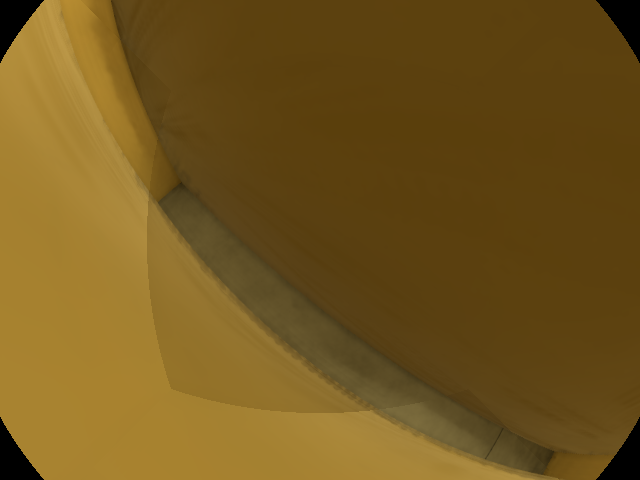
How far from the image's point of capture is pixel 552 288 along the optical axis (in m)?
0.11

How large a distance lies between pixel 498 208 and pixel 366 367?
65.9 centimetres

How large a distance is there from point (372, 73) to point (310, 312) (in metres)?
0.68

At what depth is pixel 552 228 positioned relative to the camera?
88mm

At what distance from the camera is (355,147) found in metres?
0.17

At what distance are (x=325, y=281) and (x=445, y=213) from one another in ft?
1.12

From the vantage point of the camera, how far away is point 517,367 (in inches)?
7.69

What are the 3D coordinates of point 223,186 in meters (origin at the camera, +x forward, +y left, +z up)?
(0.482, 0.230, 0.128)

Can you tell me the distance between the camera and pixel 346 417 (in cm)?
11.4

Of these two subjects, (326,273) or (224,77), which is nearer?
(224,77)

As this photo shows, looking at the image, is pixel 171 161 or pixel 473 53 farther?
pixel 171 161

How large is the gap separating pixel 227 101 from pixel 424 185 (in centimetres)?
25.4

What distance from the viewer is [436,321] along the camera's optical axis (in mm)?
272

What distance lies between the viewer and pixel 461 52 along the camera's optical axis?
0.220ft

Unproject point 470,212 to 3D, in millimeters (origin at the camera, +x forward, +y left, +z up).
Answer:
(135, -111, 20)

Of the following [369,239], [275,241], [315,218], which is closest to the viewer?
[369,239]

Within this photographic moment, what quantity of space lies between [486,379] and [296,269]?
51.0 centimetres

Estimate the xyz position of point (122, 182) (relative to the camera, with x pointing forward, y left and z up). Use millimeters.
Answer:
(146, 189, 55)

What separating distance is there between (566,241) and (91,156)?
1.009ft

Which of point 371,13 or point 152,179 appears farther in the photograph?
point 152,179

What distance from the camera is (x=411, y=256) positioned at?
0.716 ft

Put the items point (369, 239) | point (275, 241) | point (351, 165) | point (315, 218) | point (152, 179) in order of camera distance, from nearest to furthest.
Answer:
point (351, 165) < point (369, 239) < point (315, 218) < point (275, 241) < point (152, 179)

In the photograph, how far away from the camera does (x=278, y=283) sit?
2.404 ft
